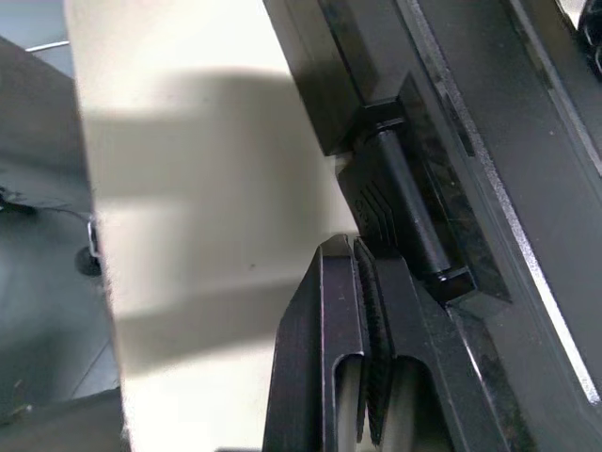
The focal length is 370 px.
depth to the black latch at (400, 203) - 8.4 cm
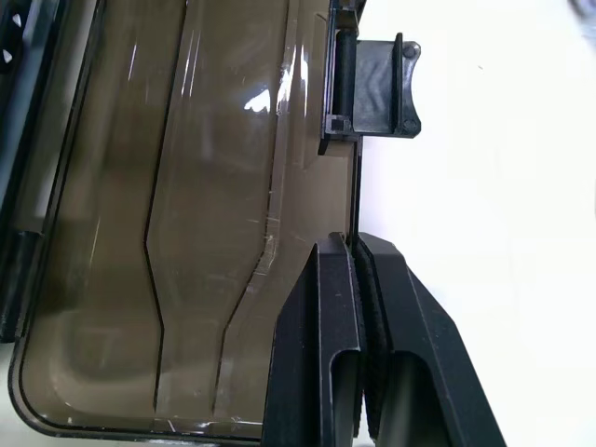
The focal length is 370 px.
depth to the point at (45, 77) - 11.7 cm
